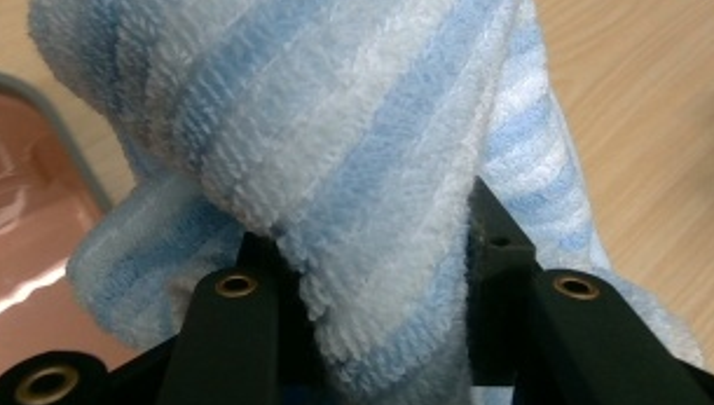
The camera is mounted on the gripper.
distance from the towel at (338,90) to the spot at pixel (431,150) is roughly 0.7 in
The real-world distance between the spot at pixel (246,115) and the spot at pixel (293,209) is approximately 0.6 in.
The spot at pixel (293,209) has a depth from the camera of 3.0 in.
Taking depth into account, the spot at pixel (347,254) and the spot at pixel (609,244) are 12.5 in apart.
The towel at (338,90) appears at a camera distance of 3.0 in.
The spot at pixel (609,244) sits 13.6 in from the camera.
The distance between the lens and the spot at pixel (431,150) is 3.2 in.
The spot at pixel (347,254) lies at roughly 3.0 in from the camera.
